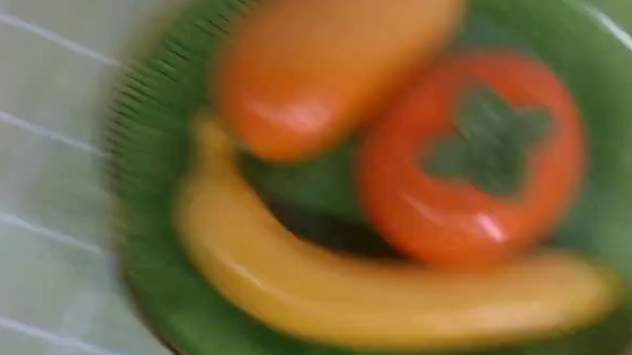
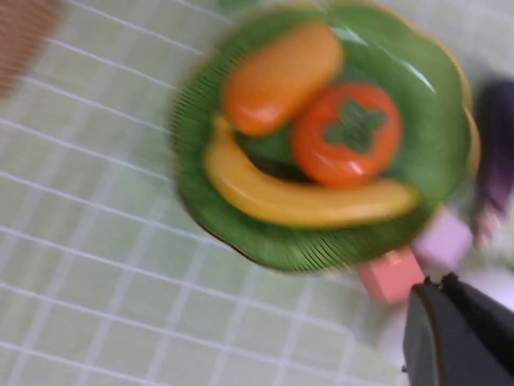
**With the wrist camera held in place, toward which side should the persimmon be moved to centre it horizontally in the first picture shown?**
left

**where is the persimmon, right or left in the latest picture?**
right

